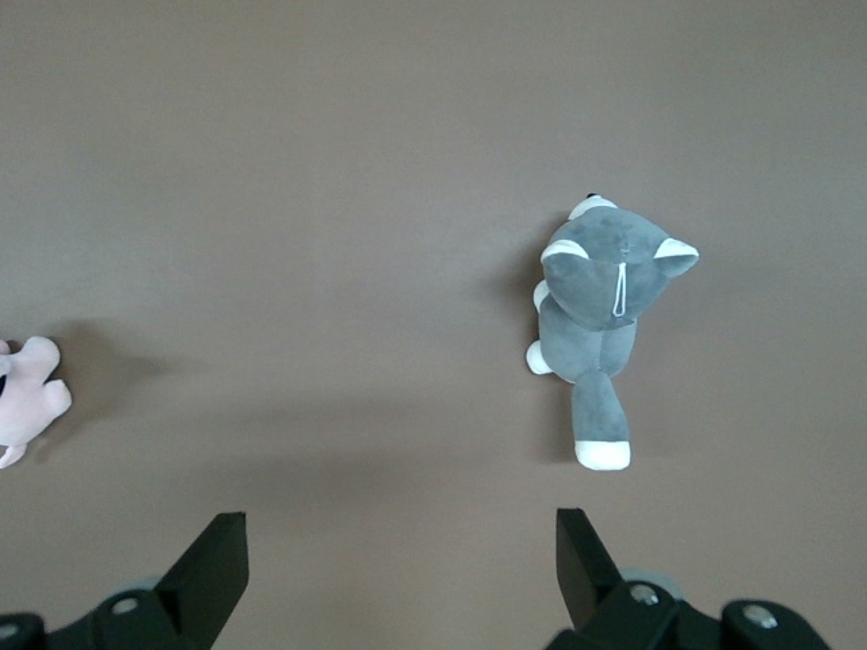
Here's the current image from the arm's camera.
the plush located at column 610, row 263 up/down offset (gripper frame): Up by 0.08 m.
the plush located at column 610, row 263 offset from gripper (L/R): Right by 0.17 m.
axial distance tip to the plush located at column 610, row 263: 0.31 m.
